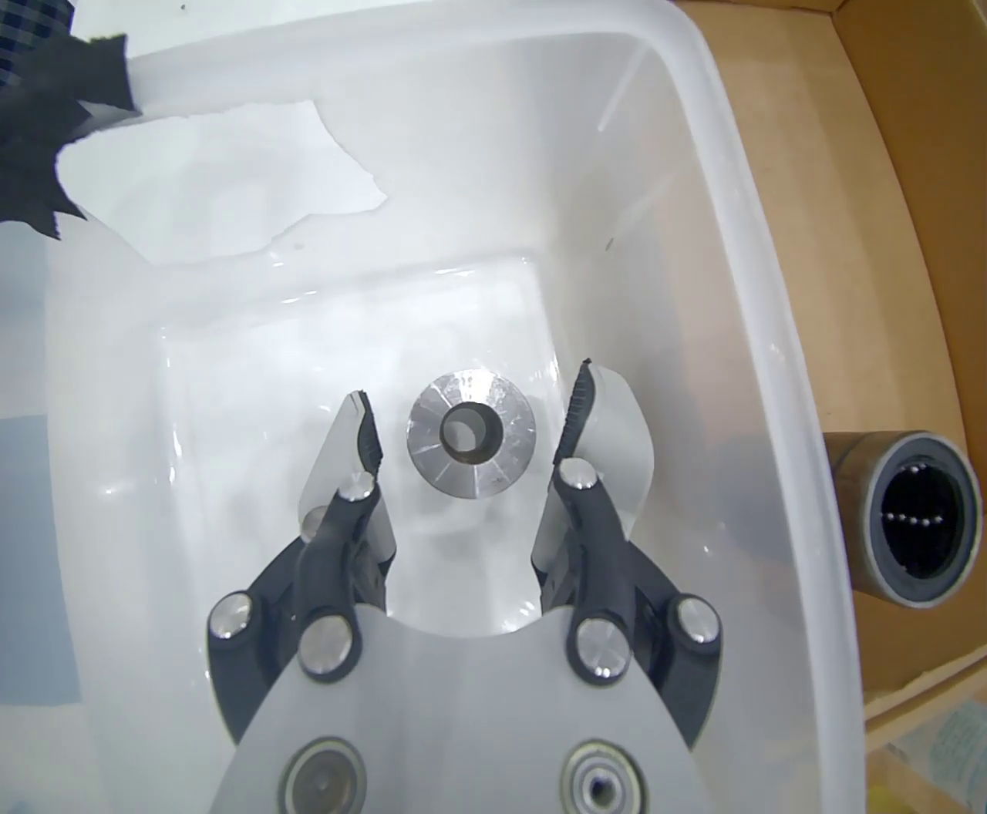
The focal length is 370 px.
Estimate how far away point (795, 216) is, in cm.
17.3
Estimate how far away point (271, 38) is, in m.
0.067
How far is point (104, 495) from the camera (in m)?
0.142
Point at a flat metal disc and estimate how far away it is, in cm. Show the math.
Position in the image: (503, 462)
Edge pixels: (406, 434), (536, 434)
Span in the image = 536 - 406 = 130 px
Physical span ≈ 3.9 cm
Depth = focal length · physical span / span in the image = 370 · 3.9 / 130 = 11.1 cm
